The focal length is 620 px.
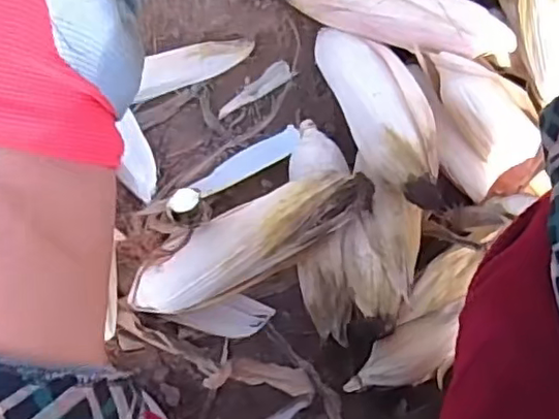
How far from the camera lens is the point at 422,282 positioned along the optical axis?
64.2 cm

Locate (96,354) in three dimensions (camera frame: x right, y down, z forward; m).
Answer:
(-0.073, 0.059, 0.264)

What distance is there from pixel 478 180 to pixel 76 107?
20.80 inches

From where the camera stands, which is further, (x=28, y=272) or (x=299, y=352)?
(x=299, y=352)

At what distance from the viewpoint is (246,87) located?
729mm

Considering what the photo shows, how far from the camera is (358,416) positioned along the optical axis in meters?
0.71

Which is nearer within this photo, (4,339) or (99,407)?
(4,339)

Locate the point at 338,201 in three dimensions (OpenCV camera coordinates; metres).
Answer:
(0.058, -0.008, 0.606)

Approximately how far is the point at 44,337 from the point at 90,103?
89mm

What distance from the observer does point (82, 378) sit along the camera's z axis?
245 millimetres

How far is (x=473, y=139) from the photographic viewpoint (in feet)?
2.11

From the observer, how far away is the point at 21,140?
0.739ft

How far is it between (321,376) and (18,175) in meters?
0.50

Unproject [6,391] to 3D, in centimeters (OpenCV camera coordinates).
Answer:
(-9.2, 6.2, 22.6)

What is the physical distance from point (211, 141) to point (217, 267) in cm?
17.7

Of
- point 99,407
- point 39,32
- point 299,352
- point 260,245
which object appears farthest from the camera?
point 299,352

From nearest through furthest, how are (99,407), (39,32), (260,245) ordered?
(39,32) → (99,407) → (260,245)

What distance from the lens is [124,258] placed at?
2.160 feet

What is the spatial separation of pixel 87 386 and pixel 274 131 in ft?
1.69

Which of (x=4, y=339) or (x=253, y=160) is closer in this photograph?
(x=4, y=339)

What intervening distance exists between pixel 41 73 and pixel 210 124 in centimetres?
49.5

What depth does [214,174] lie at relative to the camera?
2.296 feet

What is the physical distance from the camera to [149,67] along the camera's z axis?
0.72 m
